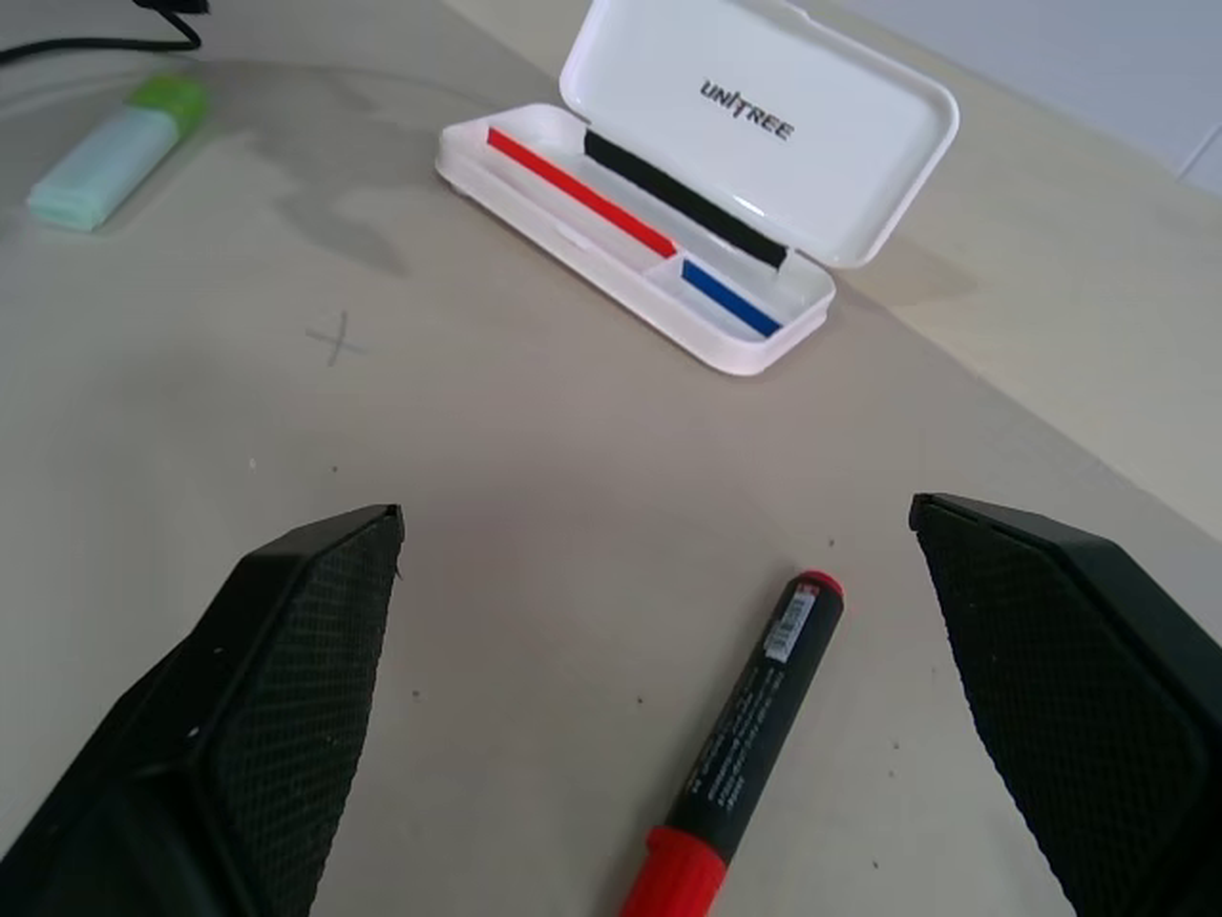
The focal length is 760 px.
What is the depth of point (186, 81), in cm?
35.9
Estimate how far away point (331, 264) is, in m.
0.321
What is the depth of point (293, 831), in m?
0.067
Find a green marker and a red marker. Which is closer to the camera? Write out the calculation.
Green marker: pixel (79, 195), depth ≈ 29.9 cm
Red marker: pixel (694, 849), depth ≈ 18.3 cm
Compare the depths: 18.3 < 29.9
Closer: red marker
